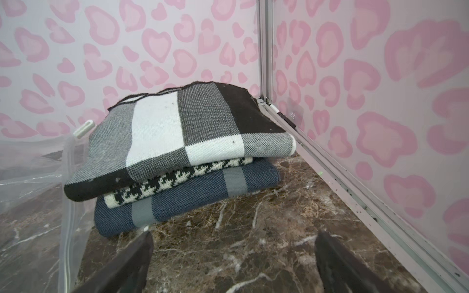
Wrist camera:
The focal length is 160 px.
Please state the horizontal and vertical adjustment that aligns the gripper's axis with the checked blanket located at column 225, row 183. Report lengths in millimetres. In gripper coordinates, pointing the fingers straight at the checked blanket located at column 225, row 183 calls for a shift of 13 mm left and 74 mm down.
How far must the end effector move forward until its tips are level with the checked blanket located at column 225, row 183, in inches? 5.6 in in the pointing direction.
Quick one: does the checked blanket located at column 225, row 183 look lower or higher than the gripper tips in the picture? In the picture, the checked blanket located at column 225, row 183 appears higher than the gripper tips.
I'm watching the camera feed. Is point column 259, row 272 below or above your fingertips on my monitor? Point column 259, row 272 appears below the fingertips in the photo.
